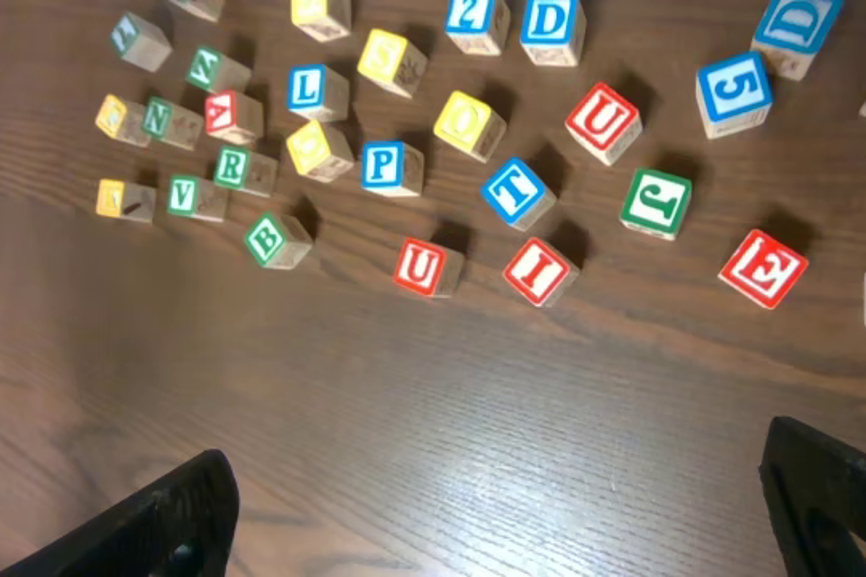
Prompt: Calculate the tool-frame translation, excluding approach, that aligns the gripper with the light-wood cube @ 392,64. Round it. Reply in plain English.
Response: It's 0.06 meters left and 0.06 meters up.

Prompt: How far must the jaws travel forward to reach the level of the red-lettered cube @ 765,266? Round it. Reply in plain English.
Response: 0.17 meters more.

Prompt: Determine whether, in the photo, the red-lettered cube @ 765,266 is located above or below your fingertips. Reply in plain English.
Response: In the photo, the red-lettered cube @ 765,266 is above the fingertips.

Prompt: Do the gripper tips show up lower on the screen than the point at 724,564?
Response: No.

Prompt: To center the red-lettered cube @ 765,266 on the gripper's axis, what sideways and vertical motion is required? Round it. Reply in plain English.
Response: It's 0.14 meters right and 0.03 meters down.

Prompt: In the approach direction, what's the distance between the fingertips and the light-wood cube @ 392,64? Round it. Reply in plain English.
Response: About 0.30 meters along the axis.

